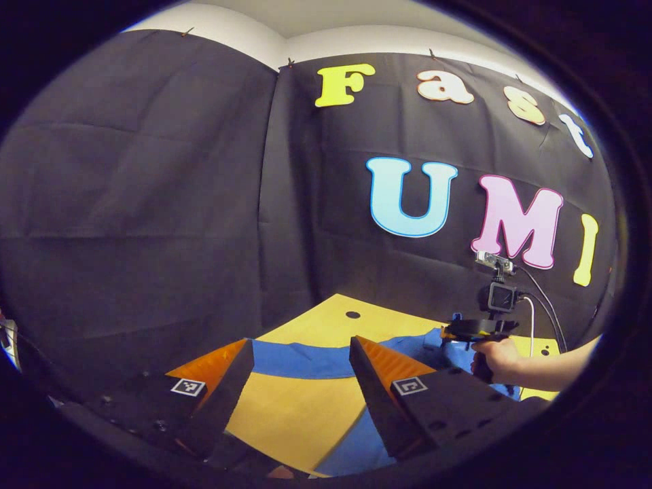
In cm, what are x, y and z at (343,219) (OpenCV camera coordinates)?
(7.6, -11.7, 89.9)

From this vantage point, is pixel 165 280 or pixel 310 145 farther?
pixel 310 145

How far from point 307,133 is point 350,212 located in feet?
1.545

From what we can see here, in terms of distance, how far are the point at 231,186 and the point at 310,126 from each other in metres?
0.478

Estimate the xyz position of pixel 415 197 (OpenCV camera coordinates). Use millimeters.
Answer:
(335, -196, 737)

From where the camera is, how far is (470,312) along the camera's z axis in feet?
2.232

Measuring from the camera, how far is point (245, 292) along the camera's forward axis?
949mm

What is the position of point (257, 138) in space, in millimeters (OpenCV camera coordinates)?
(-303, -567, 865)

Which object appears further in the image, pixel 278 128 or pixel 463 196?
pixel 278 128

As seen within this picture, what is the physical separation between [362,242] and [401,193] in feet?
0.899

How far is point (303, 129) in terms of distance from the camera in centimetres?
88.5

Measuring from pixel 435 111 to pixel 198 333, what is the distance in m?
1.422

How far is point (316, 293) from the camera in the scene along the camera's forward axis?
1077mm

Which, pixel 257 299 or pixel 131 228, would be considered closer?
pixel 131 228

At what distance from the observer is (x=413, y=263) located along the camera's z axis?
0.785 m

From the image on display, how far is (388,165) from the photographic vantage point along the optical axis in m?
0.759

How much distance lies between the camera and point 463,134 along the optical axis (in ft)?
1.923

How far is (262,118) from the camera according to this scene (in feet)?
2.814

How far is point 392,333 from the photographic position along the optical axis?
0.657 metres

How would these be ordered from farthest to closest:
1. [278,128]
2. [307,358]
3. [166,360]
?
1. [278,128]
2. [166,360]
3. [307,358]

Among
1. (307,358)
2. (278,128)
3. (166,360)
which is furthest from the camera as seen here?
(278,128)

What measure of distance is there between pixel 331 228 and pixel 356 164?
1.083ft

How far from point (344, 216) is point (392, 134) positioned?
1.452ft
